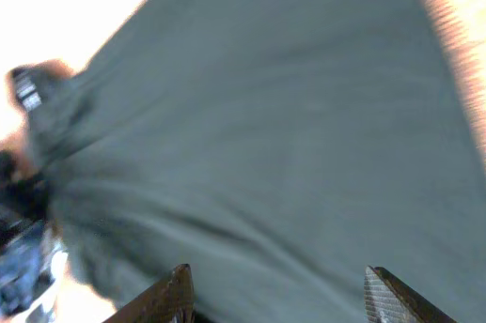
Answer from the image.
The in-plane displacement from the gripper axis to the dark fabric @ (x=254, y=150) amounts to 31 millimetres left and 34 millimetres down.
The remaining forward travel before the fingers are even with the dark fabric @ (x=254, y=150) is 199 millimetres.
